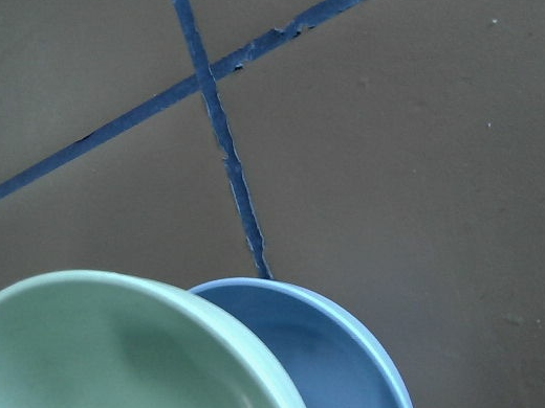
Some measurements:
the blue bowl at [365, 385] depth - 222 millimeters.
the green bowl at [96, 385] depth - 197 millimeters.
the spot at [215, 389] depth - 189 millimeters.
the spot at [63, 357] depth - 192 millimeters.
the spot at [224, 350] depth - 180 millimeters.
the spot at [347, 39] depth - 238 millimeters.
